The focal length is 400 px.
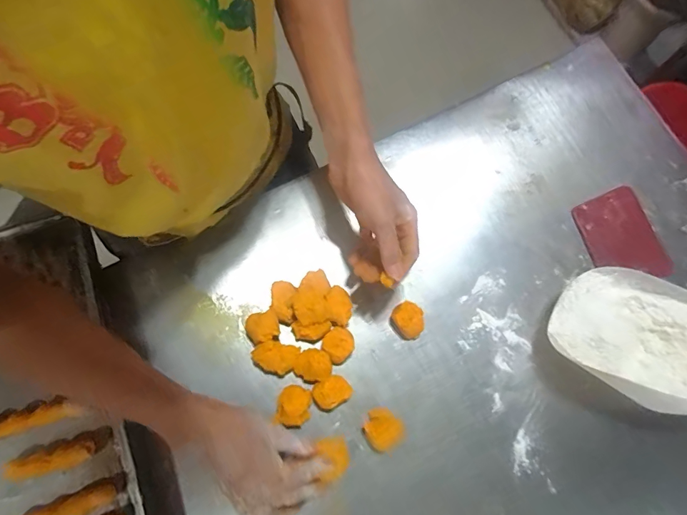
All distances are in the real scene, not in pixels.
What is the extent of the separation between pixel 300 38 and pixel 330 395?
384mm

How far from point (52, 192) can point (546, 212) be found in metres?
0.564

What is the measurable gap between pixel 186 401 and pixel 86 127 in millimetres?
262

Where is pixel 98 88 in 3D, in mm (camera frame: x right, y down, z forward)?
(-136, -94, 224)

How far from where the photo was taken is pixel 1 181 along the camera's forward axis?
272 millimetres

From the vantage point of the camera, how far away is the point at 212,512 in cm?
46.1

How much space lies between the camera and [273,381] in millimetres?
495

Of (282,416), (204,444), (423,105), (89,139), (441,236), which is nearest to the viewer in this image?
(89,139)

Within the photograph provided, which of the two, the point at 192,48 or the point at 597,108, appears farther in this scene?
the point at 597,108

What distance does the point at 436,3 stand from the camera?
1985mm

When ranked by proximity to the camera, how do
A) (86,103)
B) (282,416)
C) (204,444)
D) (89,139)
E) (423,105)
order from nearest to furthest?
1. (86,103)
2. (89,139)
3. (204,444)
4. (282,416)
5. (423,105)

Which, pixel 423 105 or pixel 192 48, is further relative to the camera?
pixel 423 105

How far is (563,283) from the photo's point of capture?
1.749 feet

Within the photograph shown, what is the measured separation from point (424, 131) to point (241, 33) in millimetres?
350

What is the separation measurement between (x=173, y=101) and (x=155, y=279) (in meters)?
0.313

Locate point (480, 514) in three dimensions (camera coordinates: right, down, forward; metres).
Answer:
(0.155, 0.290, 0.456)

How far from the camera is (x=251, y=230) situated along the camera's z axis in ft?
1.789

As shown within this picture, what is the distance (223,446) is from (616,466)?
0.449 m

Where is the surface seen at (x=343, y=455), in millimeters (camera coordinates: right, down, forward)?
(0, 228, 466)

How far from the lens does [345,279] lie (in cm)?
52.8

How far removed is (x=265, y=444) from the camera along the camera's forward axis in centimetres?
40.1

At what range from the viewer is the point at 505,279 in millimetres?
533

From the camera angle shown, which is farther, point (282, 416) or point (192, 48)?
point (282, 416)
